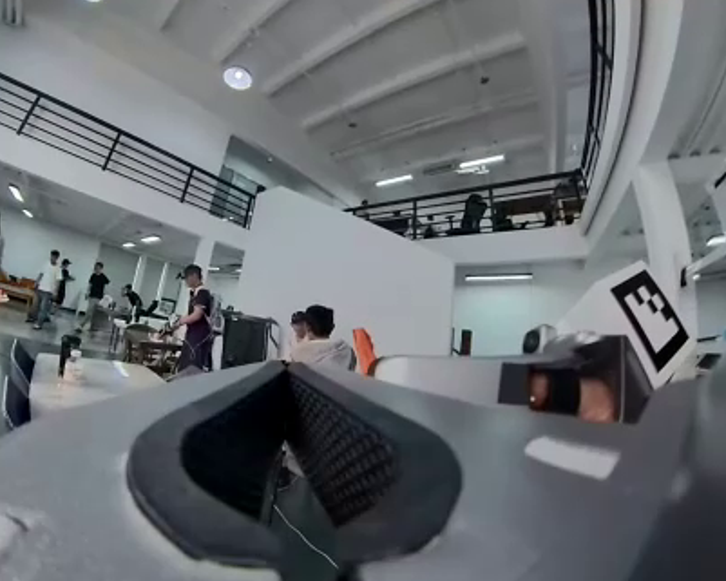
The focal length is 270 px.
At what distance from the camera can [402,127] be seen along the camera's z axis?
642.3 centimetres

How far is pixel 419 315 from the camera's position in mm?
3320

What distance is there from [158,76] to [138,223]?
9.973 ft

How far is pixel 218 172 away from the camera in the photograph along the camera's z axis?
4.695 m

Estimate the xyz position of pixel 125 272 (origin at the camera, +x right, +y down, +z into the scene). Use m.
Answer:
(-7.018, -0.238, 6.276)

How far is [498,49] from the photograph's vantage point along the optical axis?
12.848ft

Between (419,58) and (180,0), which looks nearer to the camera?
(180,0)

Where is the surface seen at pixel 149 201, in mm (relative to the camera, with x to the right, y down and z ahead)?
(-3520, -1381, 3469)

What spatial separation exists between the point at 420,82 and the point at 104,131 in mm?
6399

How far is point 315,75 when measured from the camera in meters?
4.809

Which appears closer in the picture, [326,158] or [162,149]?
[162,149]

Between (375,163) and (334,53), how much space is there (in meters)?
4.214

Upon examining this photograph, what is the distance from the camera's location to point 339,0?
123.30 inches

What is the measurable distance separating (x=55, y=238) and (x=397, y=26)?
980.9 cm

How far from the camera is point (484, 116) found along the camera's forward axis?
5.886 meters

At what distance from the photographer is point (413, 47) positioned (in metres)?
4.193

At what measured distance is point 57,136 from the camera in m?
2.024

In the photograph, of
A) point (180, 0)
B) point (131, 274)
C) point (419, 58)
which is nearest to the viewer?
point (180, 0)

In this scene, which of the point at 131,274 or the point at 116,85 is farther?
the point at 131,274

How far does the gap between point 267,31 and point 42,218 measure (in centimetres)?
751.5

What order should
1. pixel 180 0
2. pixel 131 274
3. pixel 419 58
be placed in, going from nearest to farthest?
pixel 180 0
pixel 419 58
pixel 131 274

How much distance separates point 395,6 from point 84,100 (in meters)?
5.694

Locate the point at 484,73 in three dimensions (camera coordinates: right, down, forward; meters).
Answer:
(2.790, -4.240, 4.555)
